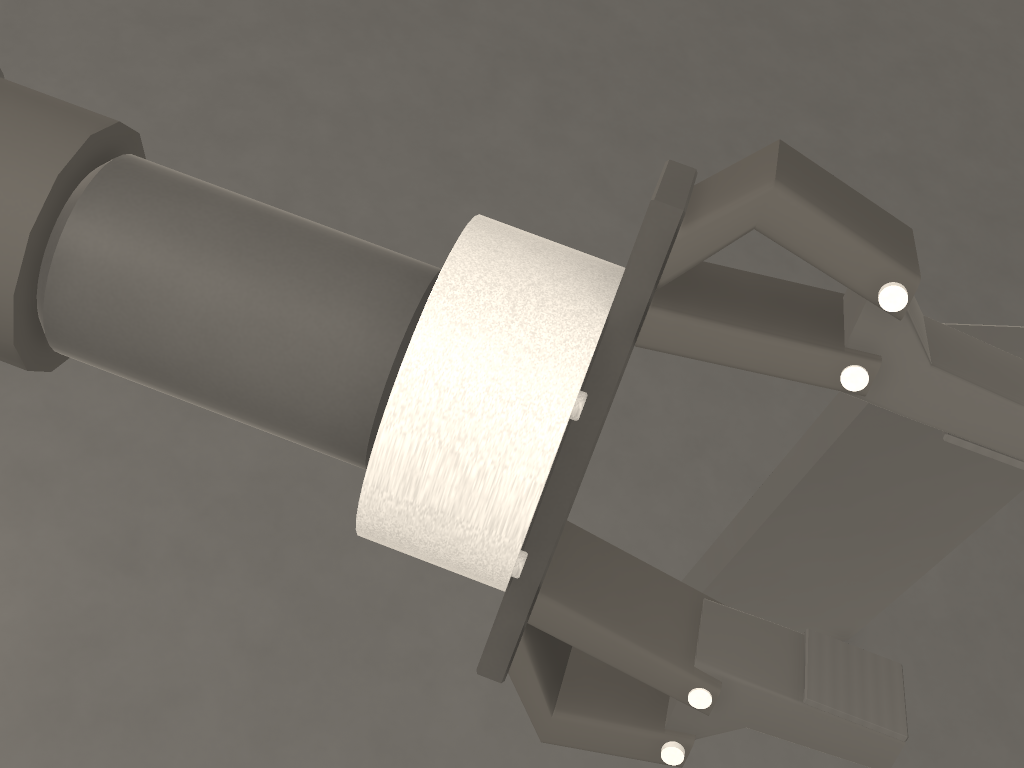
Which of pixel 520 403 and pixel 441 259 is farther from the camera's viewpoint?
pixel 441 259

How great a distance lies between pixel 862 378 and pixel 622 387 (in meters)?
1.45

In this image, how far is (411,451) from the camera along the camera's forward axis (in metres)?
0.22

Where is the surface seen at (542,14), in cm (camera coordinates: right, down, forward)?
(4.6, -55.4, 201.0)

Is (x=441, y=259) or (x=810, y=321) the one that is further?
(x=441, y=259)

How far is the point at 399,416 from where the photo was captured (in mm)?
220

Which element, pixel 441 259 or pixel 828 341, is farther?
pixel 441 259

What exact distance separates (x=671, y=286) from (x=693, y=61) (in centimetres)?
188.7

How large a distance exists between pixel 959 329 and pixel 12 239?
911 millimetres

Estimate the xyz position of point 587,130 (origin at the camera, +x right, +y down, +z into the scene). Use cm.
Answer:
(10.7, -35.9, 189.7)

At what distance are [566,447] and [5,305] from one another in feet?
0.33

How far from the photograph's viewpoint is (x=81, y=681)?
1294mm

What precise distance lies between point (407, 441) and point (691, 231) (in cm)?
5.7

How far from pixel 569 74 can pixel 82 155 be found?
176.9 cm

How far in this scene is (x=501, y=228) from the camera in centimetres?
24.0

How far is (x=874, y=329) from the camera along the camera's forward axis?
0.714 feet

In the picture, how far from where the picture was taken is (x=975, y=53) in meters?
2.24

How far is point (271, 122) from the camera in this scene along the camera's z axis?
175.3 cm

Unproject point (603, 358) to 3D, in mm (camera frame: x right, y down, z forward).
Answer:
(16, -4, 229)

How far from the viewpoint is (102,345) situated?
241 millimetres

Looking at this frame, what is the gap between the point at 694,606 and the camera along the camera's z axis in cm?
26.9
